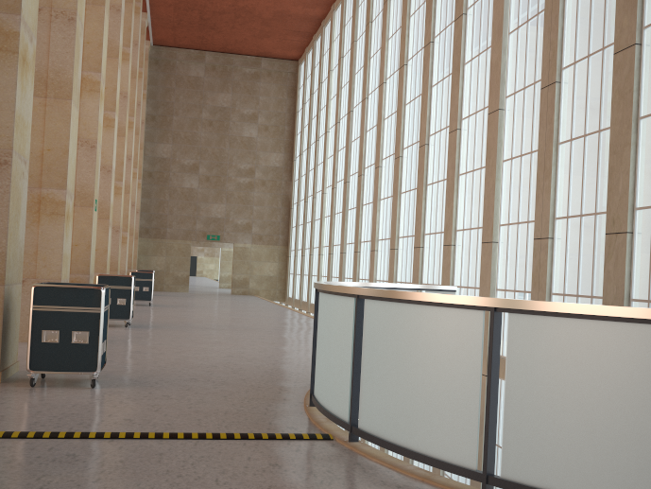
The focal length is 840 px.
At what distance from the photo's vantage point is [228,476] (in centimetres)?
772

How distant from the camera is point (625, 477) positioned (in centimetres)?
635

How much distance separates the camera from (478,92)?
23911 mm

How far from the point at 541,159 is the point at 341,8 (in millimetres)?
28896

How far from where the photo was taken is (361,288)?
9.28m

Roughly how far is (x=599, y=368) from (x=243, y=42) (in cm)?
5378

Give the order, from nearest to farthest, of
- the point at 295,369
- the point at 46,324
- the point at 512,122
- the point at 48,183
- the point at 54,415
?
the point at 54,415
the point at 46,324
the point at 295,369
the point at 48,183
the point at 512,122

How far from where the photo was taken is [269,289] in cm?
6115

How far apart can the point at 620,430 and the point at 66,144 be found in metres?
15.9

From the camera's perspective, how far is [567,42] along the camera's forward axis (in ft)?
60.5

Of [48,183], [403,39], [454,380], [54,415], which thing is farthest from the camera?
[403,39]

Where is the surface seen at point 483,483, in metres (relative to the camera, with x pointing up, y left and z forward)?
(-2.11, -1.39, 7.28)

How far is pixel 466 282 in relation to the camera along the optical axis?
24.0 meters

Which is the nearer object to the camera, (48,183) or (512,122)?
(48,183)

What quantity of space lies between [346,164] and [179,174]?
2171 cm

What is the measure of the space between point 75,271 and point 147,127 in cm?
3558

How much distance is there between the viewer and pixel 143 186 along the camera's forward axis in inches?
2353

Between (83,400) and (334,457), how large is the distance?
4.47m

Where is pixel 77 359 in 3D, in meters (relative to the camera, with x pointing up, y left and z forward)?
(-1.73, 3.70, 12.69)

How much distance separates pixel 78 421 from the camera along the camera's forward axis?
1009 centimetres

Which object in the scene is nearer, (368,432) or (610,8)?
(368,432)

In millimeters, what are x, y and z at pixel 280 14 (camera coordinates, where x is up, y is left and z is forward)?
(13870, 2718, 50983)

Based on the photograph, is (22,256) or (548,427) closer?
(548,427)
